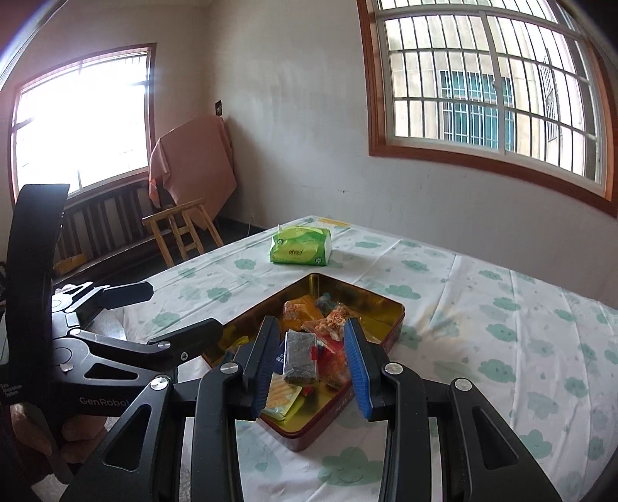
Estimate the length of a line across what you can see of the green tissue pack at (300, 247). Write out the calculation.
Actual span ~ 8.9 cm
Edges: (299, 264), (302, 226)
Apparent span = sqrt((302 - 299)**2 + (264 - 226)**2) = 38 px
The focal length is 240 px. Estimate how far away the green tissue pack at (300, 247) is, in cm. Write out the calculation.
Depth = focal length * actual span / apparent span = 240 * 8.9 / 38 = 56.2 cm
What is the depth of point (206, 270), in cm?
54.7
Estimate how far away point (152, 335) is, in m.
0.337
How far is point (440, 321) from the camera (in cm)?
34.9
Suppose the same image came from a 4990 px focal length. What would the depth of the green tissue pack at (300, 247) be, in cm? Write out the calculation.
Depth = focal length * actual span / apparent span = 4990 * 8.9 / 38 = 1168.7 cm
